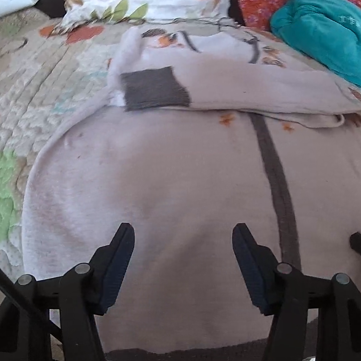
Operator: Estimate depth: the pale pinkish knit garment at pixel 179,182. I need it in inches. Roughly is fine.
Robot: 7
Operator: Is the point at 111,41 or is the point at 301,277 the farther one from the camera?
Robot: point at 111,41
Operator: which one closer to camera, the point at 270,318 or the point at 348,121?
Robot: point at 270,318
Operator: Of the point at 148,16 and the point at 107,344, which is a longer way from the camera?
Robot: point at 148,16
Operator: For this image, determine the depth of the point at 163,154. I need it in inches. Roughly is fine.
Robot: 7
